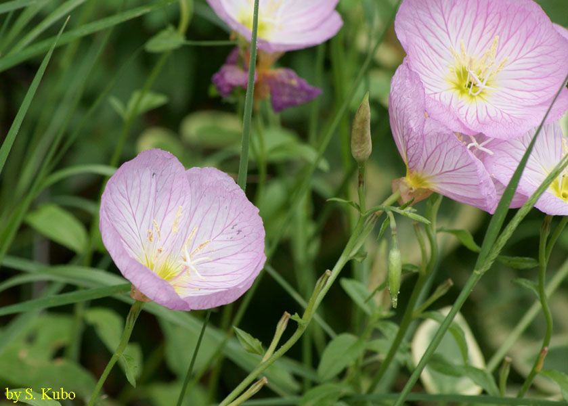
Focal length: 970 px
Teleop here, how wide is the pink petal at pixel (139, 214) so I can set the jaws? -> 25 mm
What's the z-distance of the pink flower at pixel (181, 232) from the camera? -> 286 mm
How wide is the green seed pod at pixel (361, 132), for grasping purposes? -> 5 mm
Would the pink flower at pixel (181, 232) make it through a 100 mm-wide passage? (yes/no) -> yes
